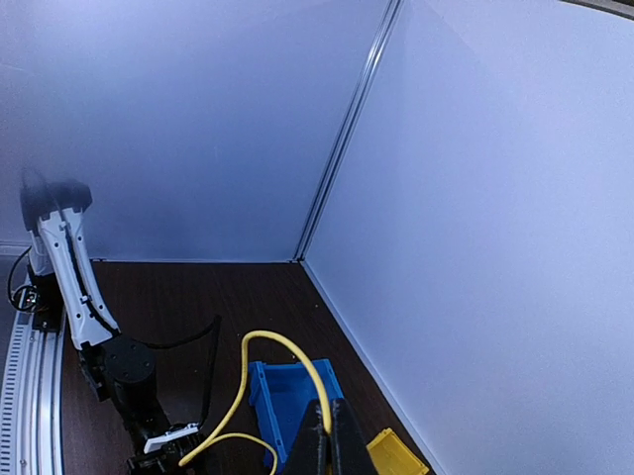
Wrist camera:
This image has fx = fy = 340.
Compare the depth of the spot at column 327, row 143 and the spot at column 75, row 131. Which is farther?

spot at column 327, row 143

Find the depth of the spot at column 390, row 315. I need it in cm.

80.3

In the actual world, the spot at column 390, row 315 is how far from the spot at column 75, row 131, in cm?

89.0

camera to the spot at column 139, row 295 distance pls
I need it in cm.

74.2

Give me the depth of the spot at column 343, row 239. I need it in cm.

98.0

